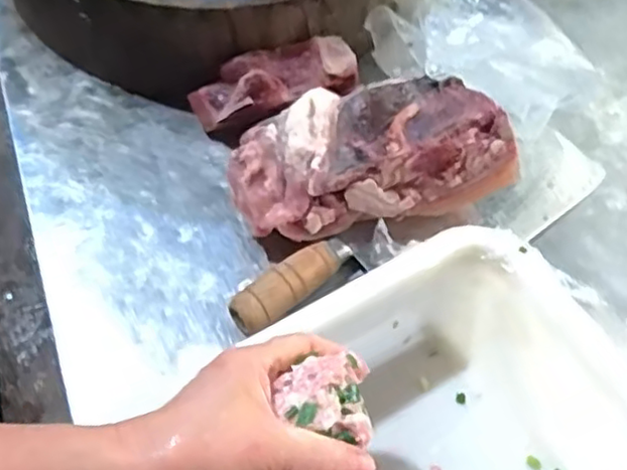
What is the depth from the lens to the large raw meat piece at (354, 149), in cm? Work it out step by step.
Opposite edges: (229, 184), (511, 125)
True size across the line of sight ≈ 22.7 cm
Size in pixels = √((511 - 229)² + (184 - 125)²) = 288 px
Focal length ≈ 660 px
Distance from the camera = focal length × true size / size in pixels = 660 × 22.7 / 288 = 52.0 cm
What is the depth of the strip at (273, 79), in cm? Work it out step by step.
Opposite edges: (192, 110), (354, 53)
True size across the line of sight ≈ 14.3 cm
Size in pixels = √((354 - 192)² + (110 - 53)²) = 172 px
Distance from the camera = focal length × true size / size in pixels = 660 × 14.3 / 172 = 54.9 cm
